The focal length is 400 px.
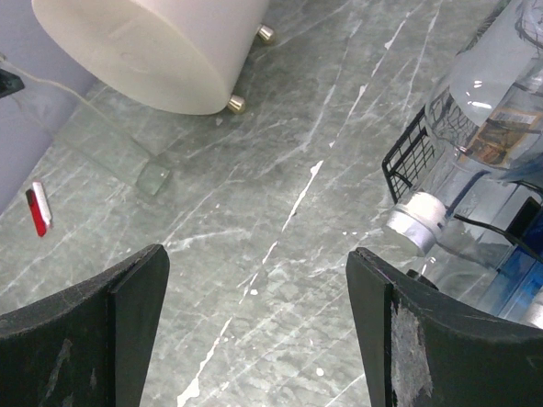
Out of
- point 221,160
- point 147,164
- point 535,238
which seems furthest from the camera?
point 147,164

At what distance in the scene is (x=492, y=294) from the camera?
341 millimetres

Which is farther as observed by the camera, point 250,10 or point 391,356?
point 250,10

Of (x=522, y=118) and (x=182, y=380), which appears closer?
(x=522, y=118)

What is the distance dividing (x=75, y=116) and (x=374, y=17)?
0.405 m

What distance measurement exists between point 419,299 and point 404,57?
0.477 m

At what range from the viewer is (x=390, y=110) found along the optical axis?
476 mm

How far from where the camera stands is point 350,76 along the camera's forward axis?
519 millimetres

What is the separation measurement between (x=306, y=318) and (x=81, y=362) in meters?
0.353

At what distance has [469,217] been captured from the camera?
305mm

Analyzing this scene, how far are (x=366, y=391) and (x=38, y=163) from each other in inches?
26.08

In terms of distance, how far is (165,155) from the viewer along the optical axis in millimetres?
595

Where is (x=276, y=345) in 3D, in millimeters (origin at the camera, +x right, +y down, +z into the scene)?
(5, 150, 418)

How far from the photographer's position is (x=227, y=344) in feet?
1.442

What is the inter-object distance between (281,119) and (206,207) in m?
0.154

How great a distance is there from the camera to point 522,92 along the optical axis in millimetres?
239

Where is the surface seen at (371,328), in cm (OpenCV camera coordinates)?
(2.9, 3.6, 11.3)

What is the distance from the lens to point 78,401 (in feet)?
0.271

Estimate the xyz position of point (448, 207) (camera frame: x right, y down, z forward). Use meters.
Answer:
(0.109, 0.002, 0.245)

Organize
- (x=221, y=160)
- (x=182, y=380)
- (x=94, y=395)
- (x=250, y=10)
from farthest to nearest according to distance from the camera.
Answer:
(x=221, y=160) > (x=250, y=10) > (x=182, y=380) > (x=94, y=395)

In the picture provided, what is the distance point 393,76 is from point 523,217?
248 mm

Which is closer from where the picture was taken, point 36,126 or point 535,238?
point 535,238

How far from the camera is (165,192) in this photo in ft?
1.854
